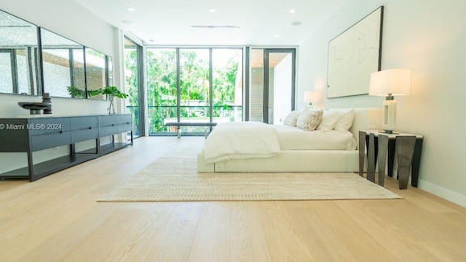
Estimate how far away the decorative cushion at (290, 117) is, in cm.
407.8
